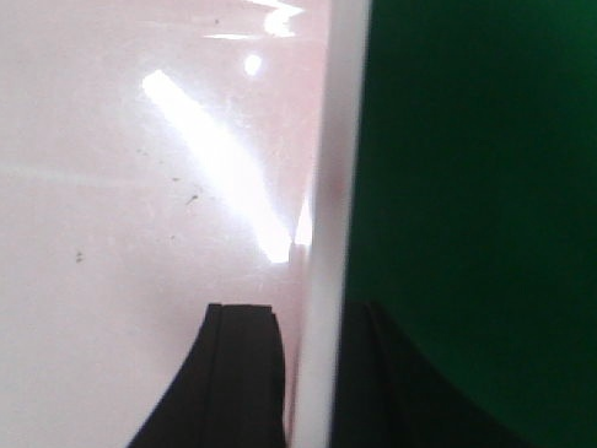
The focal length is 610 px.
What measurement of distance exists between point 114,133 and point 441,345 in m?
0.136

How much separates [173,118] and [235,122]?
0.021 metres

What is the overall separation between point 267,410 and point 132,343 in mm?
136

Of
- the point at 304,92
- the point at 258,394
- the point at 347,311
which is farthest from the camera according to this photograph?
the point at 304,92

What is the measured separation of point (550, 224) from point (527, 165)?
0.070 ft

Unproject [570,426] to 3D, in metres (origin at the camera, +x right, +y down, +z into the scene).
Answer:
(0.093, 0.069, 0.214)

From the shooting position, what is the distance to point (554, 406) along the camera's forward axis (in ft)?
0.694

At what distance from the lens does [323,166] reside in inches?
7.62

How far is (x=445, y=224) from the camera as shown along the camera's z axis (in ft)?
0.690

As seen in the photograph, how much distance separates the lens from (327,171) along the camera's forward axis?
7.66 inches

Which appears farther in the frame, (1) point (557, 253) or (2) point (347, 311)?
(1) point (557, 253)

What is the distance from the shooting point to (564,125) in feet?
0.688

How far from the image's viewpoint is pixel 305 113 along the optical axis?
0.637 feet

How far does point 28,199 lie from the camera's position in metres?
0.205

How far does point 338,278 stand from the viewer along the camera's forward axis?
196 millimetres

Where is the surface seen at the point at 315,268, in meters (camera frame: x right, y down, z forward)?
(0.005, 0.014, 0.191)

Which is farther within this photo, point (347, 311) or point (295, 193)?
point (295, 193)

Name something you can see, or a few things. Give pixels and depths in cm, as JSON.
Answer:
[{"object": "pink bin", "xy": [85, 157], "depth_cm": 20.5}]
